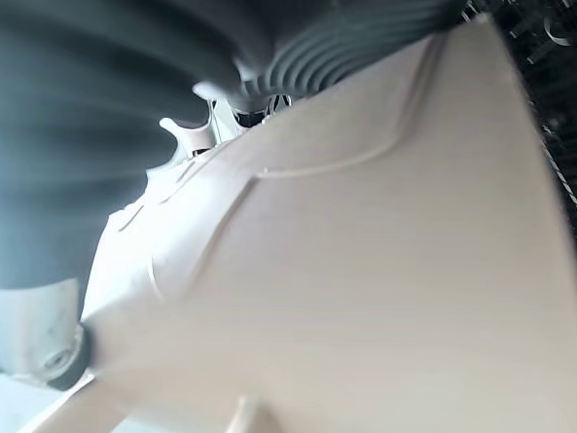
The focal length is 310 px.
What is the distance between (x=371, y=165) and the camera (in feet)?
0.234

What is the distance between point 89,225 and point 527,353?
100 mm

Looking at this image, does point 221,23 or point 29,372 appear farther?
point 29,372

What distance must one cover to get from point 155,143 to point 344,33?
0.182ft

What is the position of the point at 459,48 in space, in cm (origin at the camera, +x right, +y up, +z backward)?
(4.0, 3.9, -7.5)

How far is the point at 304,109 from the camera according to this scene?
0.095 m

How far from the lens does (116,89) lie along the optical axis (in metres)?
0.063

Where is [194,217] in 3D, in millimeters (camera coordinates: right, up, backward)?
(-28, -1, -91)

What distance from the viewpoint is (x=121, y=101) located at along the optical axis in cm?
6.5

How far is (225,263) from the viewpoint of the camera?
0.252ft

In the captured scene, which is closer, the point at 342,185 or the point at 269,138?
the point at 342,185

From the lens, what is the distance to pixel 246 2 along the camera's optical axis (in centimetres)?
6.5

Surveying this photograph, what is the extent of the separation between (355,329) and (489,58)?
0.068 m

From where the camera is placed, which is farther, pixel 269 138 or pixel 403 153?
pixel 269 138

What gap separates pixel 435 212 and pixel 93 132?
2.90 inches

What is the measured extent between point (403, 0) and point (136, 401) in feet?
0.424

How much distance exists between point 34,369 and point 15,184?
6.0 cm

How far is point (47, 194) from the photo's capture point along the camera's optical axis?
0.070 m

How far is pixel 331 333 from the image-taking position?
0.201 feet

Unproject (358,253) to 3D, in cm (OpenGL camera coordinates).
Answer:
(1.5, -0.8, -6.4)

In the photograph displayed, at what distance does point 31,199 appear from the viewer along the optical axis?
7.0 centimetres
